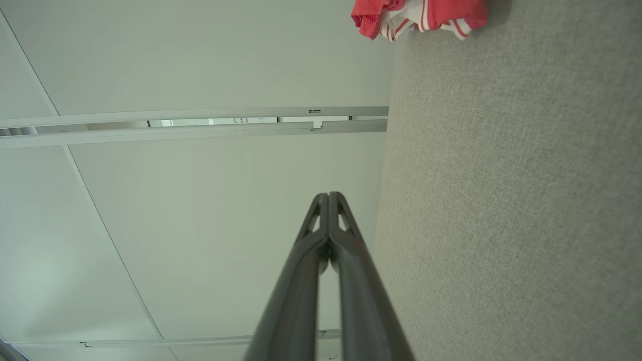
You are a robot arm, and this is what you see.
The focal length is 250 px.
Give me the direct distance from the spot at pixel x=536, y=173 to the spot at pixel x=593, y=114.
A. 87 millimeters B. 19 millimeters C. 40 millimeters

C.

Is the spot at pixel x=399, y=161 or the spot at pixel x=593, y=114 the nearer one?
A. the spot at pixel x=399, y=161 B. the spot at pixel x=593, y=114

B.

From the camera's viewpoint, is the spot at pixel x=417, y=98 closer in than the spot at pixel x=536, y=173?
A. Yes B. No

B.

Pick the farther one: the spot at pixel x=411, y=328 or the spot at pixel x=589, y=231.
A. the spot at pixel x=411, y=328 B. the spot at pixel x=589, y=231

A.

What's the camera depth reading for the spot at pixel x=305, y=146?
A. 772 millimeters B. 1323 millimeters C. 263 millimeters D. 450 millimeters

A.

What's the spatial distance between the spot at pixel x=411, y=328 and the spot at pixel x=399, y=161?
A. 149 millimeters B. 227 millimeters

B.

